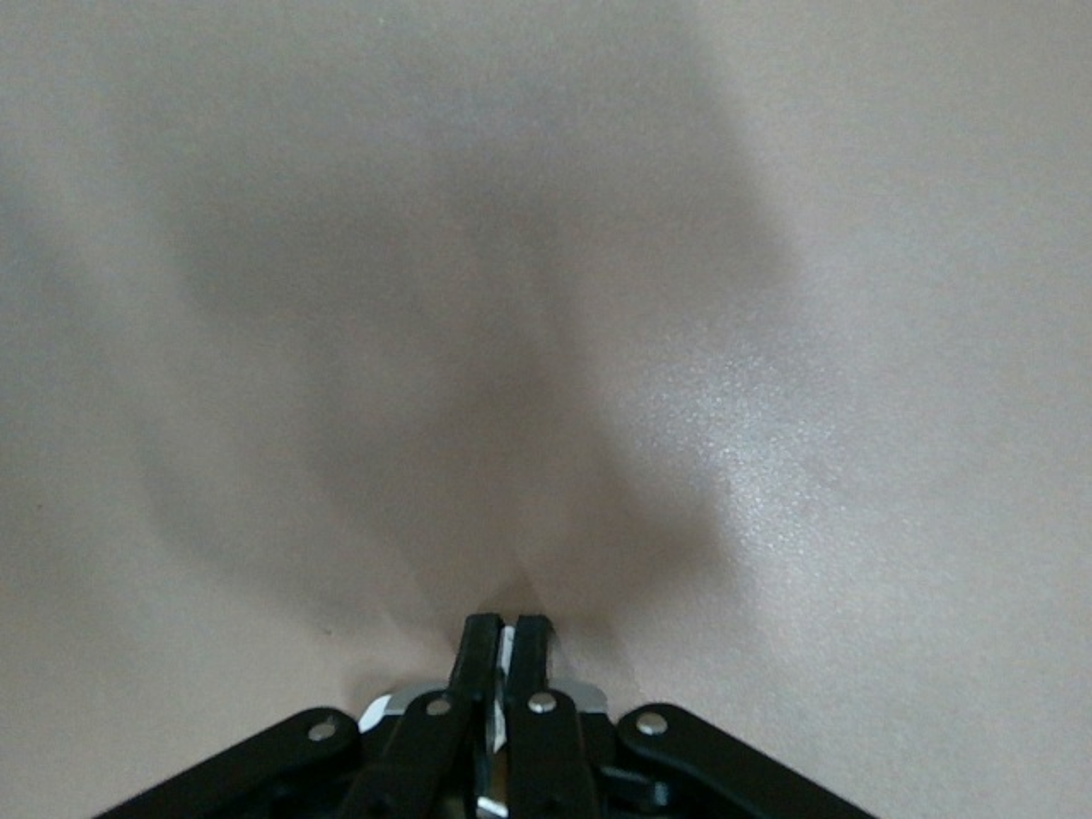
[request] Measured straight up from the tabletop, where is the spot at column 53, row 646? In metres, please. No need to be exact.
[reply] 0.00 meters
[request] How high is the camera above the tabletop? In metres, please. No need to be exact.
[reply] 0.14 meters
